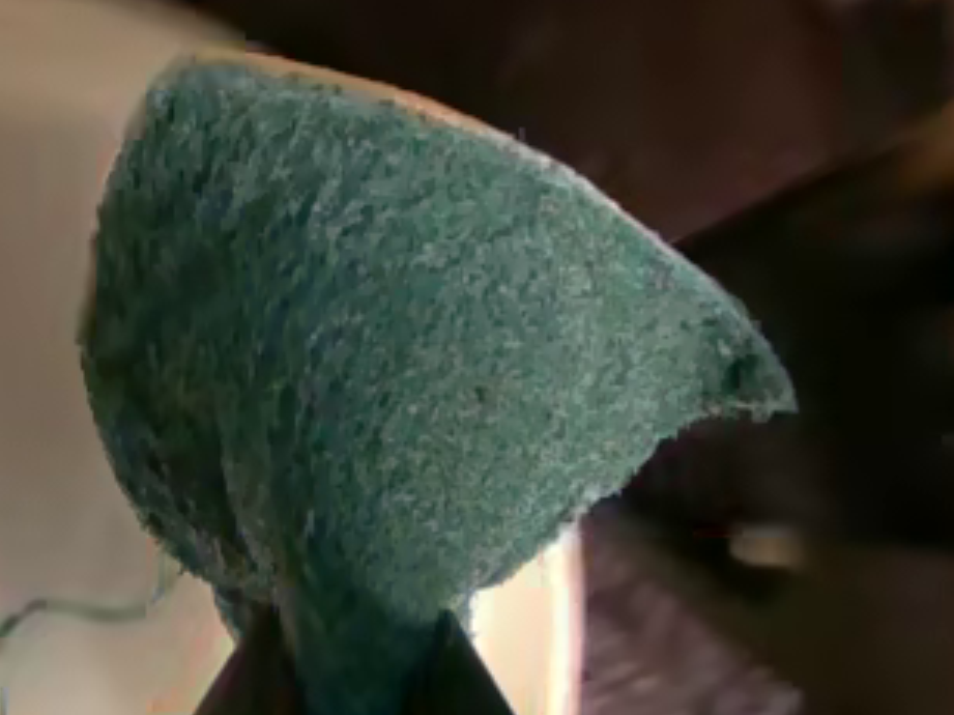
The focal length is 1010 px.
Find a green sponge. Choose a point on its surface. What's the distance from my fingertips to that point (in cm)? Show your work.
Where the fingertips would meet: at (342, 661), depth ~ 9.5 cm
Green sponge: at (402, 346), depth ~ 9.2 cm
Forward = object depth - fingertip depth = 9.2 - 9.5 = -0.3 cm
Right of the fingertips ~ 0.5 cm
Down from the fingertips ~ -3.0 cm
Distance = sqrt(forward**2 + right**2 + down**2) = sqrt((-0.3)**2 + 0.5**2 + (-3.0)**2) = 3.1 cm
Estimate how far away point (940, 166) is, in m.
0.109
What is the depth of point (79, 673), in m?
0.151
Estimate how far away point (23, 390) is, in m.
0.149
